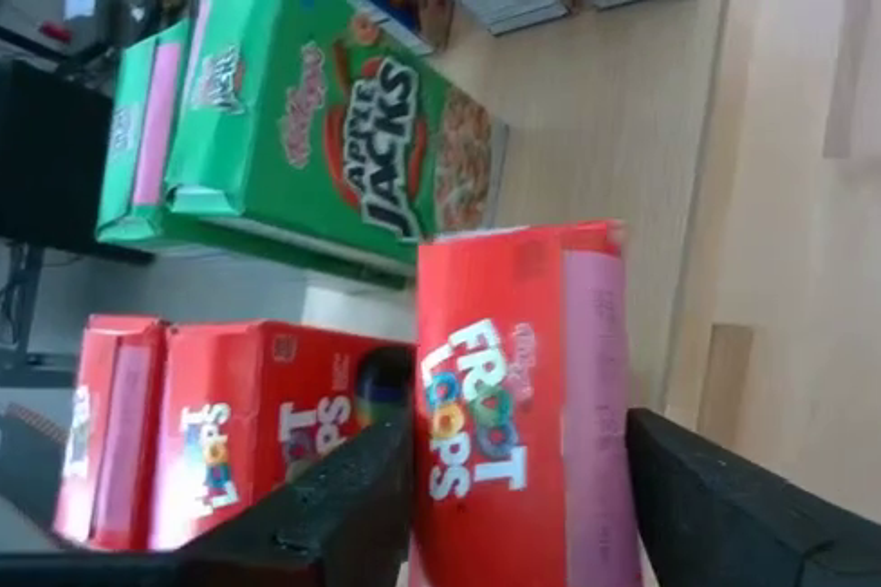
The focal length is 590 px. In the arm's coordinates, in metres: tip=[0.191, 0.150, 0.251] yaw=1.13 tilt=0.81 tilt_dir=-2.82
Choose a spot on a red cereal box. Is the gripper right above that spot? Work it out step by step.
Red cereal box: at (524, 549)
Spot straight below the gripper: (521, 432)
Offset right in the picture ≈ 0.008 m
Offset up in the picture ≈ -0.019 m
Picture right, in the arm's axes = (cos(yaw), sin(yaw)) = (cos(1.13), sin(1.13)) = (0.427, 0.904)
Picture up, in the arm's axes = (-sin(yaw), cos(yaw)) = (-0.904, 0.427)
Move = offset right × picture right + offset up × picture up = 0.008 × (0.427, 0.904) + (-0.019) × (-0.904, 0.427) = (0.021, -0.001) m
New position = tip + move = (0.191, 0.150) + (0.021, -0.001) = (0.212, 0.149) m
Length of the move = √(0.021² + (-0.001)²) = 0.021 m
Lined up (within 0.02 m)? 0.021 ≥ 0.02, so no
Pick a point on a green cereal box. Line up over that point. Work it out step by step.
Green cereal box: at (139, 224)
Spot straight below the gripper: (521, 432)
Offset right in the picture ≈ -0.133 m
Offset up in the picture ≈ 0.069 m
Picture right, in the arm's axes = (cos(yaw), sin(yaw)) = (cos(1.13), sin(1.13)) = (0.427, 0.904)
Picture up, in the arm's axes = (-sin(yaw), cos(yaw)) = (-0.904, 0.427)
Move = offset right × picture right + offset up × picture up = -0.133 × (0.427, 0.904) + 0.069 × (-0.904, 0.427) = (-0.119, -0.091) m
New position = tip + move = (0.191, 0.150) + (-0.119, -0.091) = (0.072, 0.059) m
Length of the move = √((-0.119)² + (-0.091)²) = 0.150 m
Already lined up (within 0.02 m)? 0.150 ≥ 0.02, so no
